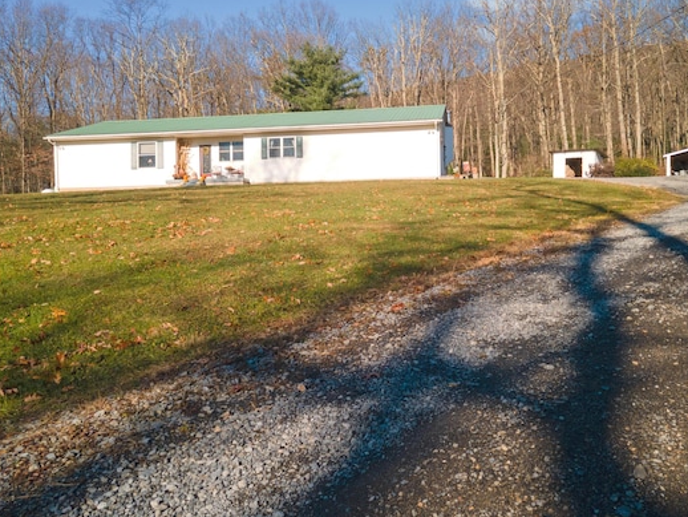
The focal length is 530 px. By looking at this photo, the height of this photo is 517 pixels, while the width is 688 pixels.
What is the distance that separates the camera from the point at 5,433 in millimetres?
3506

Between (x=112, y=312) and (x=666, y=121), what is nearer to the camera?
(x=112, y=312)

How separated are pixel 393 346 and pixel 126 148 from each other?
23.1 metres

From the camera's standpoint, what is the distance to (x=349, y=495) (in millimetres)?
2507

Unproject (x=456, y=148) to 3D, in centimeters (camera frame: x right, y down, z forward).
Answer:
(991, -972, 4613)

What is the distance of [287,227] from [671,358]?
7270mm

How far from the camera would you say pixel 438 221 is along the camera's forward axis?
10375 millimetres

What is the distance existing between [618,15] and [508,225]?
113ft

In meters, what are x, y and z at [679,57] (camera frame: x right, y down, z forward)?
(24.27, -14.51, 36.96)

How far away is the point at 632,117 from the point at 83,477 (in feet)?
151

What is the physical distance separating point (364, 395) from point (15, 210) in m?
12.2

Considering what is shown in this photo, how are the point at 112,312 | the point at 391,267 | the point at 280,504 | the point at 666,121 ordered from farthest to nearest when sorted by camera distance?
1. the point at 666,121
2. the point at 391,267
3. the point at 112,312
4. the point at 280,504

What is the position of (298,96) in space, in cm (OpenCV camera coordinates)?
(-309, -1103, 3598)

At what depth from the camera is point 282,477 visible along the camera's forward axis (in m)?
2.71

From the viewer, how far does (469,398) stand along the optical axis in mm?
3263

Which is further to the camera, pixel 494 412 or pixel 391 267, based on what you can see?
pixel 391 267

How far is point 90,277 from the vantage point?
22.2ft

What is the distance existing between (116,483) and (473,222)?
8.45 metres

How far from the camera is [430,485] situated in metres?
2.48

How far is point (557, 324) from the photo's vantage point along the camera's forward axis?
4417 millimetres

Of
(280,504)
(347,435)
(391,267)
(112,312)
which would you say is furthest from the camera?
(391,267)

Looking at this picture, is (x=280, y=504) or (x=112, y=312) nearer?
(x=280, y=504)

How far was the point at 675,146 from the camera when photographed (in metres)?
39.4
